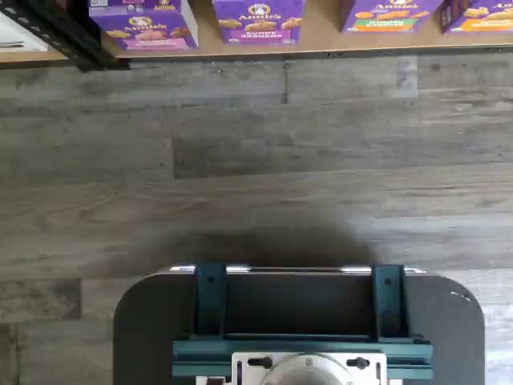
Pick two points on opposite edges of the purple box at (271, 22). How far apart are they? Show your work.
Actual span ≈ 13.5 cm
Opposite edges: (219, 22), (300, 22)
Span in pixels = 300 - 219 = 81 px
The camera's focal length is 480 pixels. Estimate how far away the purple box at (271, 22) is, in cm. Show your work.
Distance from the camera = focal length · actual span / span in pixels = 480 · 13.5 / 81 = 80.0 cm
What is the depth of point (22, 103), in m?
1.001
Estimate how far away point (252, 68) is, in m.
0.991
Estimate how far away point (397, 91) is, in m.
0.986
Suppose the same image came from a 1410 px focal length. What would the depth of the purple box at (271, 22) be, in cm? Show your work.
Distance from the camera = focal length · actual span / span in pixels = 1410 · 13.5 / 81 = 235.0 cm
